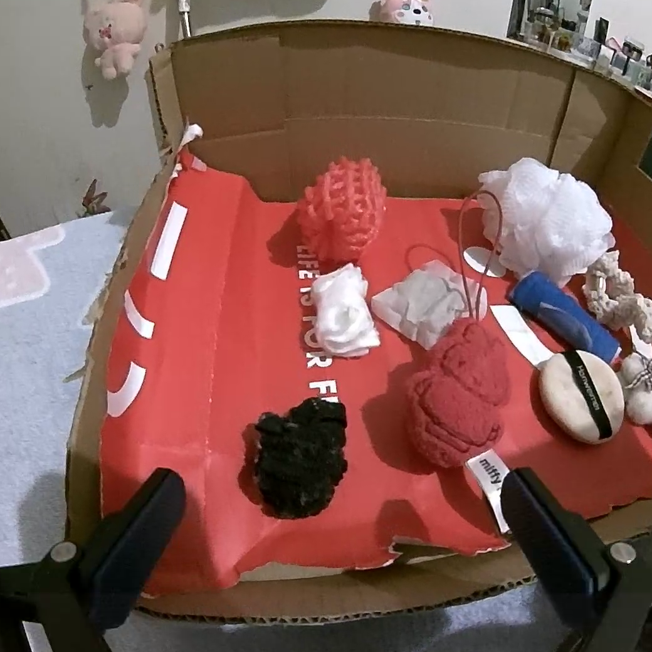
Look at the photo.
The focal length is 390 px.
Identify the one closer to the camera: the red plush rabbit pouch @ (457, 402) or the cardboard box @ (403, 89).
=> In the depth comparison of the red plush rabbit pouch @ (457, 402) and the cardboard box @ (403, 89), the closer one is the red plush rabbit pouch.
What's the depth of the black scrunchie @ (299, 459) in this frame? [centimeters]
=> The distance from the camera to the black scrunchie @ (299, 459) is 13.2 centimeters.
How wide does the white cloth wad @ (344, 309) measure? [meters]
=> The span of the white cloth wad @ (344, 309) from edge to edge is 0.027 meters.
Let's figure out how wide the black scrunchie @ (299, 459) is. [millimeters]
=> The black scrunchie @ (299, 459) measures 35 millimeters across.
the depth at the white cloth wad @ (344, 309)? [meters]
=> The camera sees the white cloth wad @ (344, 309) at a depth of 0.184 meters.
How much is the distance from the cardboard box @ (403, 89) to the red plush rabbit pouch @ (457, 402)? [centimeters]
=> distance from the cardboard box @ (403, 89) to the red plush rabbit pouch @ (457, 402) is roughly 20.6 centimeters
